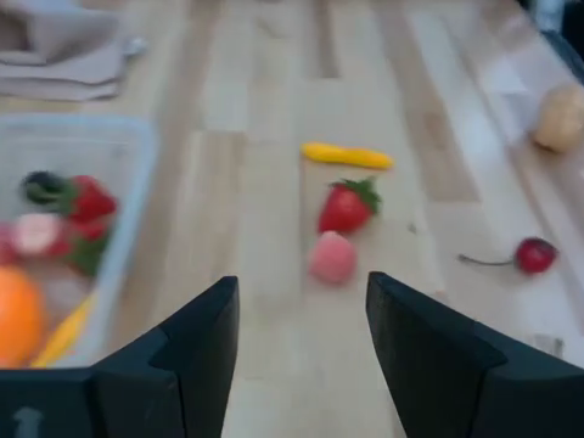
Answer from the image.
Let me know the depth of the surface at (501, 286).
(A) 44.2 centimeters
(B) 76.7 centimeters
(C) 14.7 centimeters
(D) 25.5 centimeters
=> D
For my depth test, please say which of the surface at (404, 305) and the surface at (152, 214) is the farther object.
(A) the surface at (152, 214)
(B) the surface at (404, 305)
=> A
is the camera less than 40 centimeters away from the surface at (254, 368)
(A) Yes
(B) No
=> A
